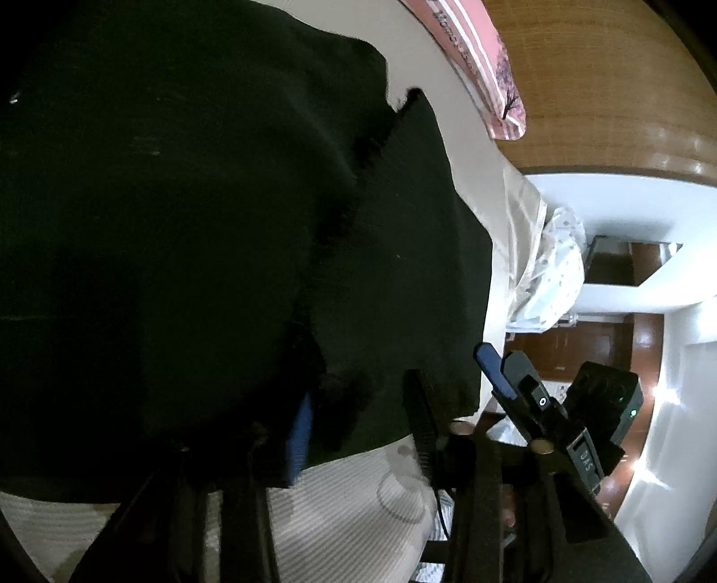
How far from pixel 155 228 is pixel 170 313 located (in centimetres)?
2.6

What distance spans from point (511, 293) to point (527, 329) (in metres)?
0.326

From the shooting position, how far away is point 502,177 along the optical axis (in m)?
0.562

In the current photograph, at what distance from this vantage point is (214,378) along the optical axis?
80mm

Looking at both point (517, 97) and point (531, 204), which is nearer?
point (517, 97)

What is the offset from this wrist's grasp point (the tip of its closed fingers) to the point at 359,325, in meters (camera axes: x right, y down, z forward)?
(0.000, -0.024, 0.001)

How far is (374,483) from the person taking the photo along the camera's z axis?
17.0 centimetres

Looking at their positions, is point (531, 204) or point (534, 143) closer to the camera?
point (534, 143)

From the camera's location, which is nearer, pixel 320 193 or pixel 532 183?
pixel 320 193

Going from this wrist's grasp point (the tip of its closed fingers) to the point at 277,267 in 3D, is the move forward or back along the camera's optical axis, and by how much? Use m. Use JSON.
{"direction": "back", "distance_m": 0.033}

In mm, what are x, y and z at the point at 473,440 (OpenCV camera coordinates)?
(34, 41, 70)

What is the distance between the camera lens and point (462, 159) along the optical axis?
0.313 metres

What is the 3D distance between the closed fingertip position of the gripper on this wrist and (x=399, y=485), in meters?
0.140

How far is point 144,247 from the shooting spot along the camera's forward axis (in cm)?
6.0

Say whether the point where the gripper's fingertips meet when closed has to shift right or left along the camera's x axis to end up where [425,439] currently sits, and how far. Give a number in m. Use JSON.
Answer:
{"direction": "right", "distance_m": 0.022}

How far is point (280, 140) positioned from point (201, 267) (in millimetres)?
56

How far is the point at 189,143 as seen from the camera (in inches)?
2.54

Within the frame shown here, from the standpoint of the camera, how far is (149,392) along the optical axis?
6.4cm

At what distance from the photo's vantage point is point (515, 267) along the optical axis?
88.4cm

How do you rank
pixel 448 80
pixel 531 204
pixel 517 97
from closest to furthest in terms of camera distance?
pixel 448 80, pixel 517 97, pixel 531 204

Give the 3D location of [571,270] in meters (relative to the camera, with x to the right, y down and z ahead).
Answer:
(1.054, -0.165, 1.070)

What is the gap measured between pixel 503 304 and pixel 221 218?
0.557m

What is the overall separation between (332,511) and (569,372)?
14.193 feet

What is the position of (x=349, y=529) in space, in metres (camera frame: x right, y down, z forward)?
(-0.007, 0.160, 0.147)

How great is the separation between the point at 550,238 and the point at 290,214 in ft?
3.847

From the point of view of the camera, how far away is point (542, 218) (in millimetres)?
871

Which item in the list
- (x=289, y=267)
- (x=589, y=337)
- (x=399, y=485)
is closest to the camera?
(x=289, y=267)
